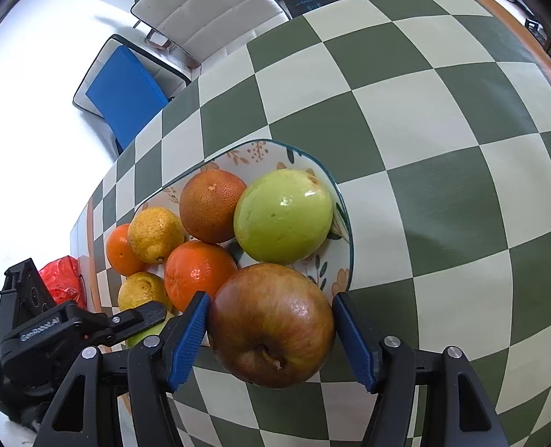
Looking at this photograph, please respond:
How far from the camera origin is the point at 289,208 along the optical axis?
0.12m

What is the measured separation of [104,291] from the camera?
36.0cm

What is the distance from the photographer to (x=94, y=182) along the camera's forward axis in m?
0.73

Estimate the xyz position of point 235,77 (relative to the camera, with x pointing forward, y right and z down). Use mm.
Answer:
(218, -44, -165)

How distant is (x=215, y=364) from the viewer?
0.20m

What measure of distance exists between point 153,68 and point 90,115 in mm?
399

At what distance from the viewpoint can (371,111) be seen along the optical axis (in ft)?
0.49

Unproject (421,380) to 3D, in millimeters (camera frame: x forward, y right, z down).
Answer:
(56, 54, 56)

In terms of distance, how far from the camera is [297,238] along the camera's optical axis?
11.9 cm

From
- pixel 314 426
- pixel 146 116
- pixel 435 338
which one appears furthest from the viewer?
pixel 146 116

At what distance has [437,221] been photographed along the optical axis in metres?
0.12

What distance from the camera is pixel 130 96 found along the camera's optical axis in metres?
0.63

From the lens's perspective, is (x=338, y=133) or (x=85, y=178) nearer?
(x=338, y=133)

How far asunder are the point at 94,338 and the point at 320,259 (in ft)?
0.56

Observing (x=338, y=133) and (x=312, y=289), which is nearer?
(x=312, y=289)

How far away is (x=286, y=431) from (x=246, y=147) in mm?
264

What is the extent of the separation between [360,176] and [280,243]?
7.9 centimetres

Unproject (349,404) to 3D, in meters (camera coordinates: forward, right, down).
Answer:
(0.135, 0.061, 0.145)

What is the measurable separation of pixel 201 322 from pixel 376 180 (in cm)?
13.8

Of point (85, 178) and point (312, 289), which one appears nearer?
point (312, 289)

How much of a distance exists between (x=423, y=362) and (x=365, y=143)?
0.14 meters

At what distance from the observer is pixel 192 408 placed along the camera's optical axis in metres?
0.22

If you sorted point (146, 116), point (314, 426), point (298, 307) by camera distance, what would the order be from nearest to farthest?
1. point (298, 307)
2. point (314, 426)
3. point (146, 116)
